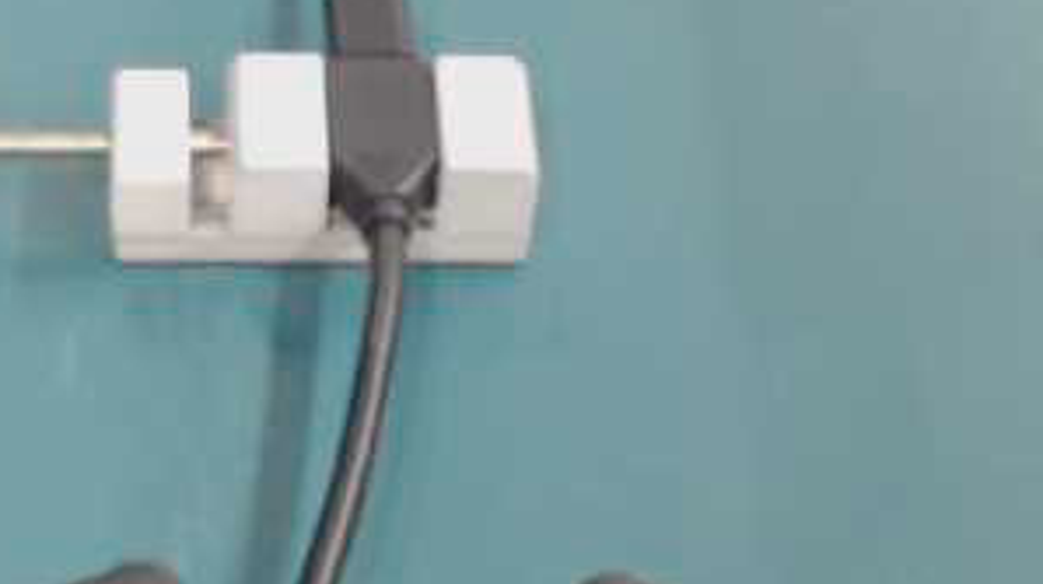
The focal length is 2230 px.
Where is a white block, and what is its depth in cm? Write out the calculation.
Pixel: (281, 124)
Edge pixels: (278, 54), (278, 239)
Apparent size = 239 − 54 = 185 px
True size ≈ 2.8 cm
Distance = focal length × true size ÷ apparent size = 2230 × 2.8 ÷ 185 = 33.8 cm
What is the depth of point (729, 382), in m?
0.33
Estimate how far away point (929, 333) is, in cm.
33.6
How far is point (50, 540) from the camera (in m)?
0.31
